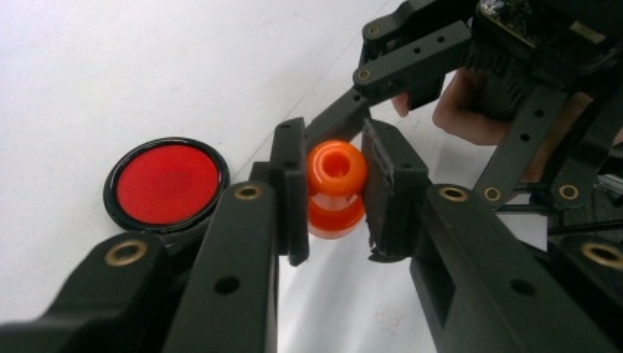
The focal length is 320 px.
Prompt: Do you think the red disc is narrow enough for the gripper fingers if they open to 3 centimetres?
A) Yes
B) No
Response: B)

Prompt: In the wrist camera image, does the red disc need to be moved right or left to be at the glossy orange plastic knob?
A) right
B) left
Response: A)

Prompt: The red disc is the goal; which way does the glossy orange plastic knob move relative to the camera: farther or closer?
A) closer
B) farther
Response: B)

